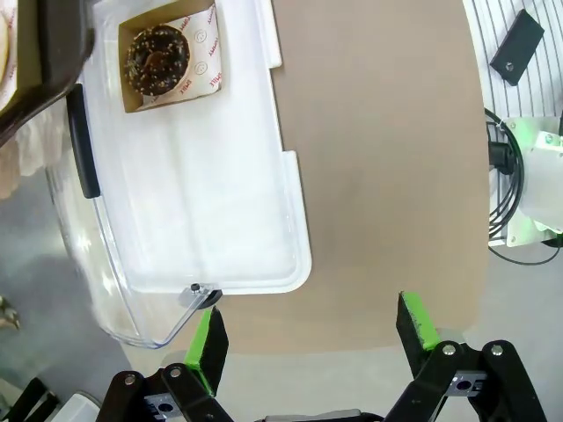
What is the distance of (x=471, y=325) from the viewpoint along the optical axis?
410mm

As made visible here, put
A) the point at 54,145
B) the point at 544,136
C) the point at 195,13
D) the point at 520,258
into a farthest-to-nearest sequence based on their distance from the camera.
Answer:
the point at 520,258 → the point at 544,136 → the point at 195,13 → the point at 54,145

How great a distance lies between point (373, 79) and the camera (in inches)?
13.44

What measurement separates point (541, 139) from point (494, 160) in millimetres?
112

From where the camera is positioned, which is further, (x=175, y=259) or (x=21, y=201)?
(x=21, y=201)

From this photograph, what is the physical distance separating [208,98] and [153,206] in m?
0.170

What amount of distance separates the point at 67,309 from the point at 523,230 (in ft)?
8.043

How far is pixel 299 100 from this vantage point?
0.363 metres

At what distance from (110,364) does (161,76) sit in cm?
225.5

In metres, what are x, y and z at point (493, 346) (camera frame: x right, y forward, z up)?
(0.073, 0.085, -0.045)

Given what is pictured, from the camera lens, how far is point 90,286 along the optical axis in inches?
11.09

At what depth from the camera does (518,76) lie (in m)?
0.401

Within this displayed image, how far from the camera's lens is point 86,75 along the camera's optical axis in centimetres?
38.4

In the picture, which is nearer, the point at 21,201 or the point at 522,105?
the point at 522,105

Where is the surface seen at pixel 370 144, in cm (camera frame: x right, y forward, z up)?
(10.7, 36.5, 8.5)

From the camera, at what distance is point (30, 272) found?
180.3cm

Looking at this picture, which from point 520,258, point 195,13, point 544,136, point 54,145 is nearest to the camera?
point 54,145

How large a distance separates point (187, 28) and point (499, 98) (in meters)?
0.502

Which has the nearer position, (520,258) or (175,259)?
(175,259)

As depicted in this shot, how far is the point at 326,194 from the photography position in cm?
39.0

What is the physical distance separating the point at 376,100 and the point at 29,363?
3721mm

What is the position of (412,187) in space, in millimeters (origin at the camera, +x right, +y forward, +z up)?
(162, 371, 34)

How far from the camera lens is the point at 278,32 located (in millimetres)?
341
